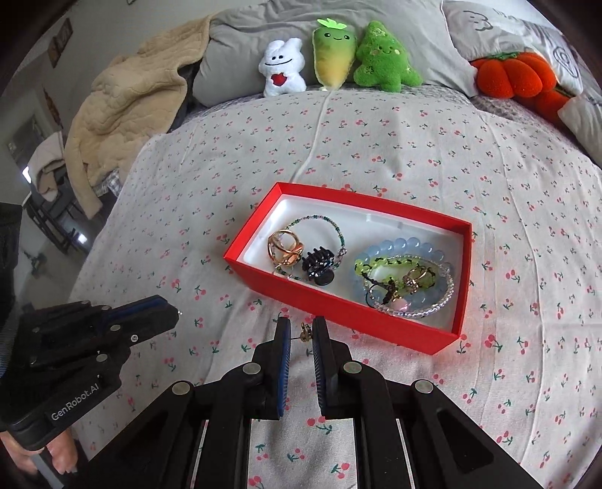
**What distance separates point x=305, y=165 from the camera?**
It's 29.6 cm away.

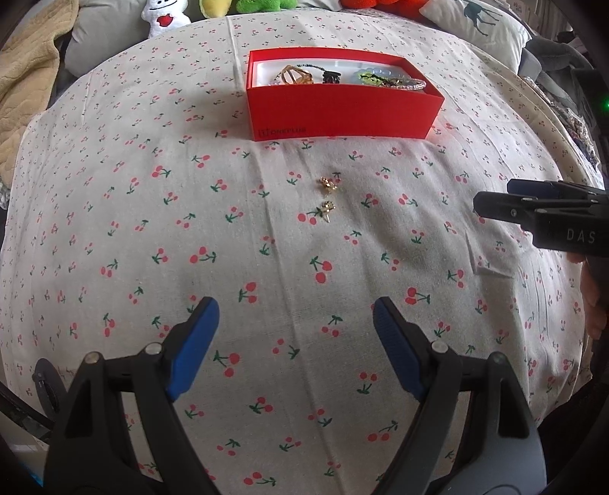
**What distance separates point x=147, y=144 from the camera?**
It's 18.6 cm away.

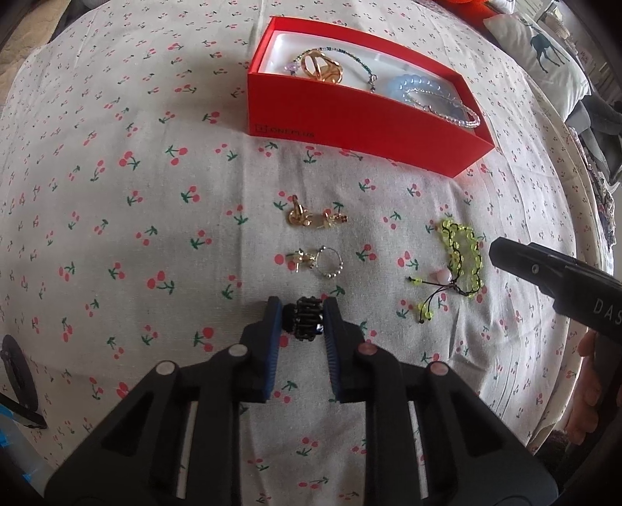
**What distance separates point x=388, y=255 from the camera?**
It's 14.4 cm away.

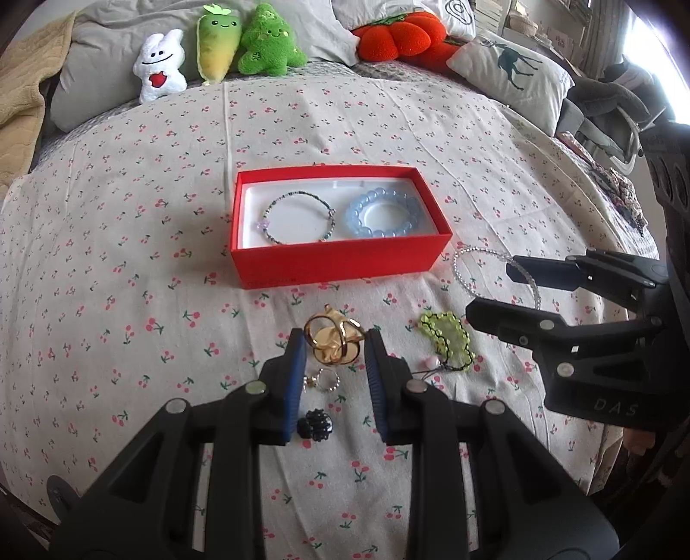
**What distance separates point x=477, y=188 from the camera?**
It's 32.9 cm away.

